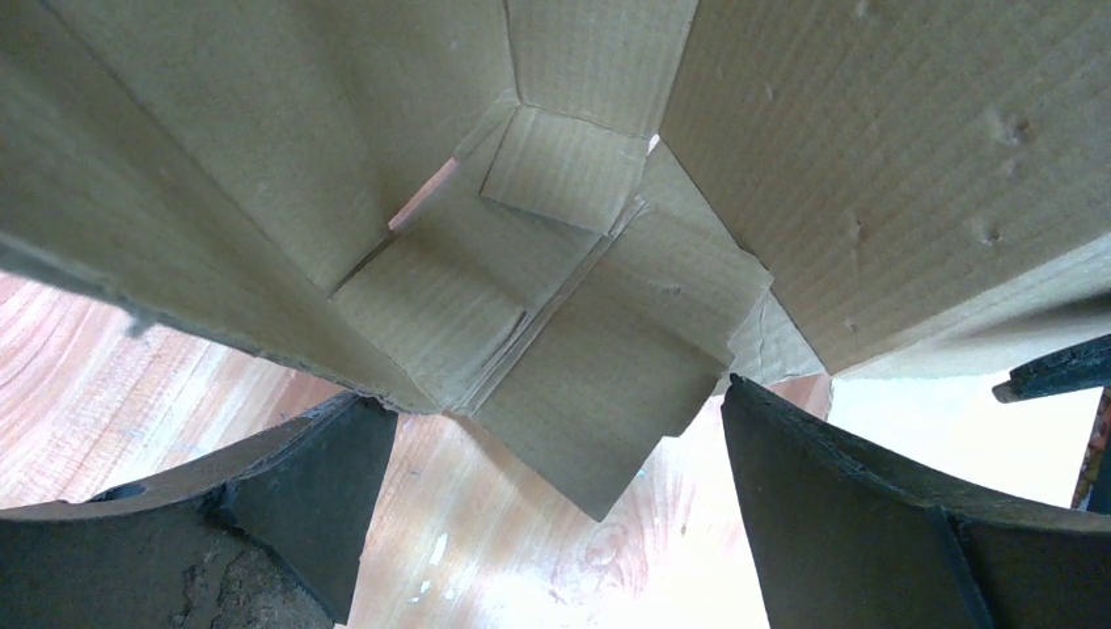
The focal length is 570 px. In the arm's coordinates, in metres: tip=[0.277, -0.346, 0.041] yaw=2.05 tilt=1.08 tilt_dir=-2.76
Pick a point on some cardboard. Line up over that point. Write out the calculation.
Cardboard: pixel (526, 300)
Where the gripper would land: (553, 388)
Gap right in the picture ≈ -0.008 m
Gap up in the picture ≈ 0.026 m
Picture right, in the arm's axes = (cos(yaw), sin(yaw)) = (cos(2.05), sin(2.05)) = (-0.461, 0.887)
Picture up, in the arm's axes = (-sin(yaw), cos(yaw)) = (-0.887, -0.461)
Move = gap right × picture right + gap up × picture up = -0.008 × (-0.461, 0.887) + 0.026 × (-0.887, -0.461) = (-0.019, -0.019) m
Goal = tip + move = (0.277, -0.346) + (-0.019, -0.019) = (0.258, -0.365) m
Distance to move = √((-0.019)² + (-0.019)²) = 0.027 m
Already lined up (within 0.02 m)? 0.027 ≥ 0.02, so no
